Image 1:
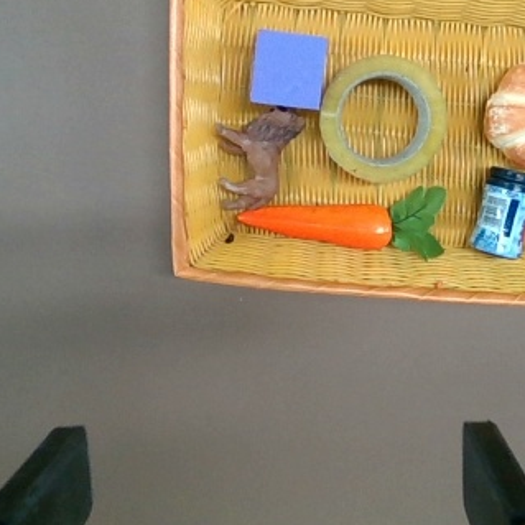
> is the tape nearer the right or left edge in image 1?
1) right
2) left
1
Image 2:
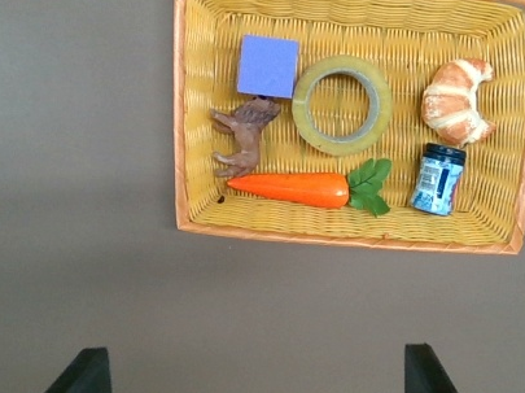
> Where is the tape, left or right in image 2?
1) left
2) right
2
